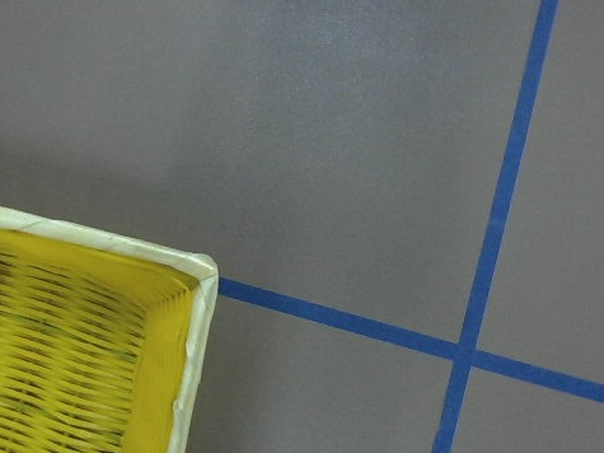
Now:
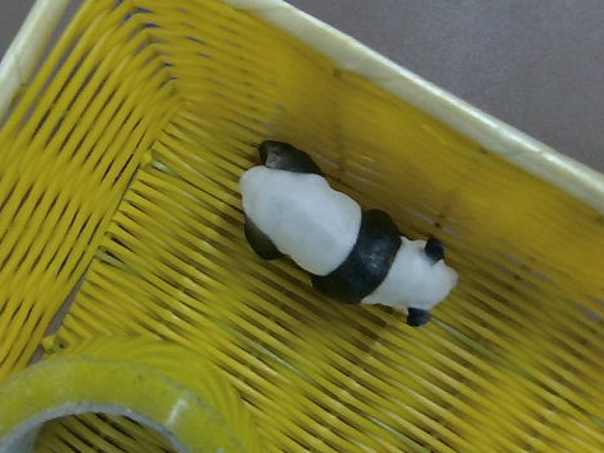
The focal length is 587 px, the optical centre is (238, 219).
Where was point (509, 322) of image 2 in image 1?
[57, 304]
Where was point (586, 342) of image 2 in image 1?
[104, 303]
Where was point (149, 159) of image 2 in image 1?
out of view
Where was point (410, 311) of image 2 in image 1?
out of view
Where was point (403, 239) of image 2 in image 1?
out of view
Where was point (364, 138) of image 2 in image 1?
out of view
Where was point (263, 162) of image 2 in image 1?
out of view
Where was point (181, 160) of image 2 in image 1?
out of view
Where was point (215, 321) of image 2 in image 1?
out of view
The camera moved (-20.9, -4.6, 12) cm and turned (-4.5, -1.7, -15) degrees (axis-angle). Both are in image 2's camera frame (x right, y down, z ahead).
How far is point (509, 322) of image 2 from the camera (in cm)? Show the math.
In image 1: (57, 304)
Lens distortion: small
Without the rotation = (57, 304) rotated by (4.5, 1.7, 15) degrees = (67, 211)
Disparity in x = 67 - 509 = -442 px
Pixels from centre = 67 - 238 = -171 px
Depth = (focal length * move right - pixels from centre * move ahead) / disparity = (587 * (-20.9) - (-171) * 12) / (-442) = (-12268.3 - (-2052)) / (-442) = -10216.3 / (-442) = 23.1 cm
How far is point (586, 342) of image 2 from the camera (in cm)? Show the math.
In image 1: (104, 303)
Lens distortion: small
Without the rotation = (104, 303) rotated by (4.5, 1.7, 15) degrees = (112, 222)
Disparity in x = 112 - 586 = -474 px
Pixels from centre = 112 - 238 = -126 px
Depth = (focal length * move right - pixels from centre * move ahead) / disparity = (587 * (-20.9) - (-126) * 12) / (-474) = (-12268.3 - (-1512)) / (-474) = -10756.3 / (-474) = 22.7 cm
